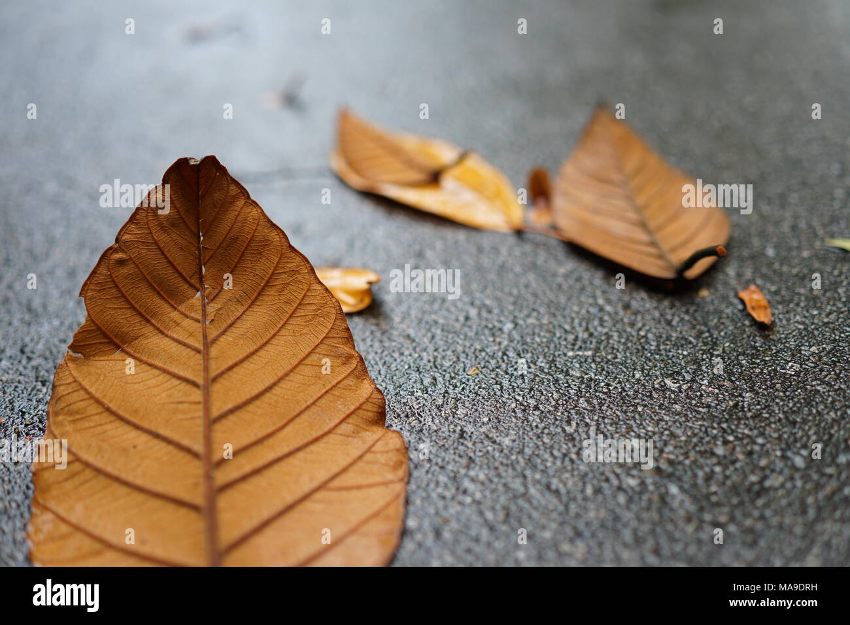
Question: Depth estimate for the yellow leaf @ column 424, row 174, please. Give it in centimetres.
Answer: 52.2 cm.

